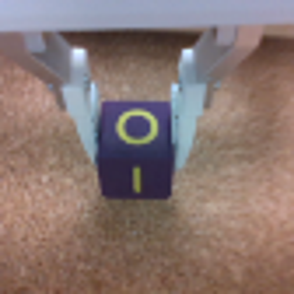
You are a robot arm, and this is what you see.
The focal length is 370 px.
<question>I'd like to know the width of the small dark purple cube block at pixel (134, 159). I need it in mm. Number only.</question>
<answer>34</answer>
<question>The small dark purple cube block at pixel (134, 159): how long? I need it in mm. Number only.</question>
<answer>50</answer>
